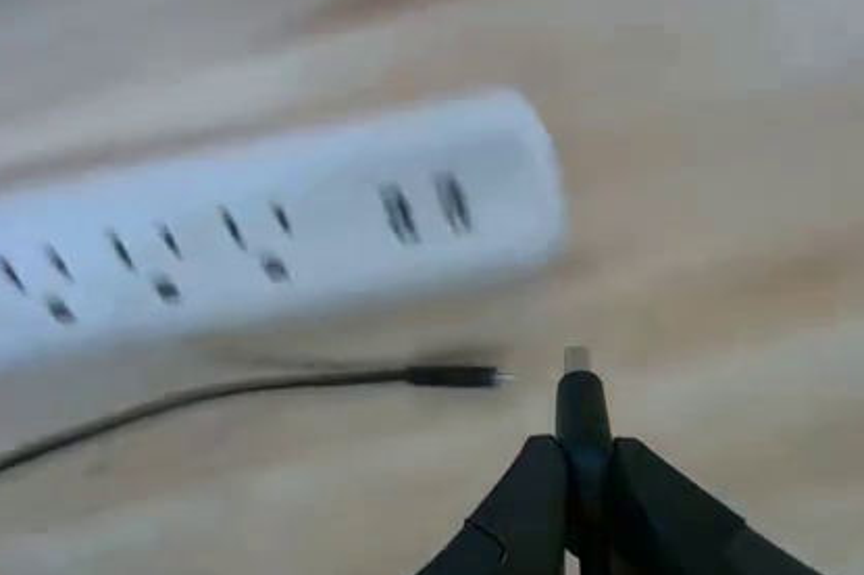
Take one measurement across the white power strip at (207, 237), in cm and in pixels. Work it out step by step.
Actual size ≈ 4.5 cm
Endpoints: (191, 158), (226, 326)
Size in the image = √((226 - 191)² + (326 - 158)²) = 172 px
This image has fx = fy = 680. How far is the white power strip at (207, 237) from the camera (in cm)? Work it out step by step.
Depth = focal length · actual size / size in the image = 680 · 4.5 / 172 = 17.8 cm
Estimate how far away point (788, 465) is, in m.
0.27
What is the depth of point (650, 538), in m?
0.07
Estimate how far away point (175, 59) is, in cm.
17.7
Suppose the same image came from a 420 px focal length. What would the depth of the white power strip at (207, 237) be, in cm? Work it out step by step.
Depth = focal length · actual size / size in the image = 420 · 4.5 / 172 = 11.0 cm
